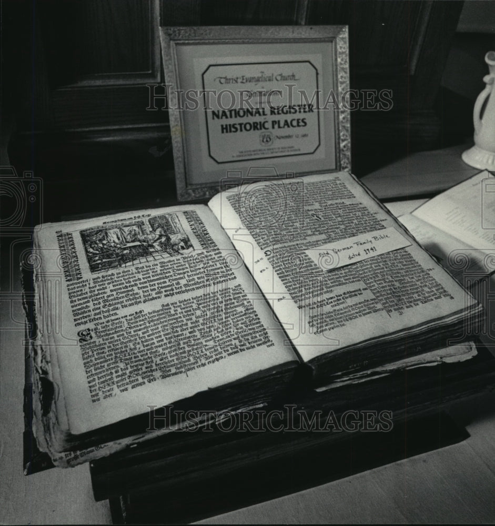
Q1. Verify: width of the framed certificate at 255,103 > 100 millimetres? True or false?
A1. True

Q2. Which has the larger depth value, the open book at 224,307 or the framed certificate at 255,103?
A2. The framed certificate

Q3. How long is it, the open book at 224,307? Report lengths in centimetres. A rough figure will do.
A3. Approx. 47 centimetres

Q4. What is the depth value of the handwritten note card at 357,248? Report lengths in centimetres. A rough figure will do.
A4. Approx. 91 centimetres

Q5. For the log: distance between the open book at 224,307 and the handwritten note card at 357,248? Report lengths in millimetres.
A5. Approx. 201 millimetres

